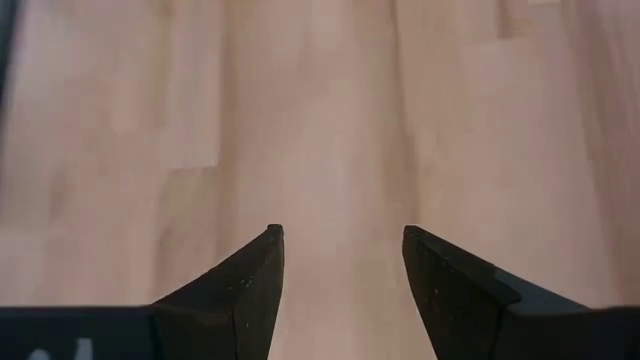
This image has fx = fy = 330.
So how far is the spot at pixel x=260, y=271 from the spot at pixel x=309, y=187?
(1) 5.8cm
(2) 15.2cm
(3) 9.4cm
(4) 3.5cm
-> (2) 15.2cm
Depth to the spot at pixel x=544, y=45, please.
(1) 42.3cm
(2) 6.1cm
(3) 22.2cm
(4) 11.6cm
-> (3) 22.2cm
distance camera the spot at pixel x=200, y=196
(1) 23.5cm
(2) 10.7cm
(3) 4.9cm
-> (1) 23.5cm
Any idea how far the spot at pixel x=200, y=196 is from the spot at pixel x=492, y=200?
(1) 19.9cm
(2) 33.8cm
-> (1) 19.9cm
